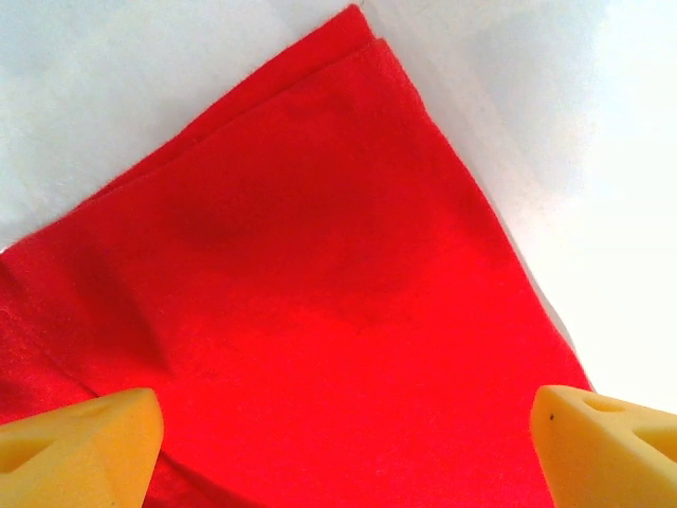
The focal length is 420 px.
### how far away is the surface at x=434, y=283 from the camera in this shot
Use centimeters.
About 13.0 cm

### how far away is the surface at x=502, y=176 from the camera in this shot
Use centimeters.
About 13.2 cm

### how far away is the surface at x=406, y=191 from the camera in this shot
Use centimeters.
About 11.9 cm

